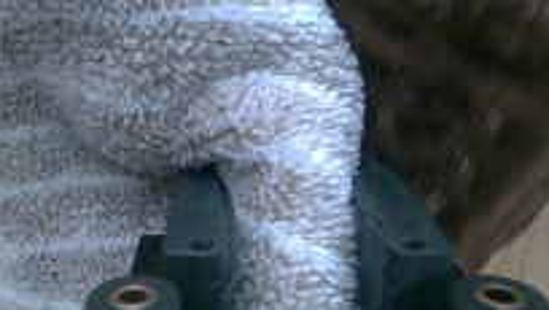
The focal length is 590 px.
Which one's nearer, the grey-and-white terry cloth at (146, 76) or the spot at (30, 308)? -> The grey-and-white terry cloth at (146, 76) is the nearer one.
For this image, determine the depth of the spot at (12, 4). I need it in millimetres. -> 107 millimetres, roughly.
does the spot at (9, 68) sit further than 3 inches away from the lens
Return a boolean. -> True
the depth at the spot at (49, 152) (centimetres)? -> Its depth is about 12.5 centimetres.
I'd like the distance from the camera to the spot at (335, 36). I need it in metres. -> I'd estimate 0.097 metres.
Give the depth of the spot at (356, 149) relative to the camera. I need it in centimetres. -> The camera is 9.9 centimetres from the spot at (356, 149).
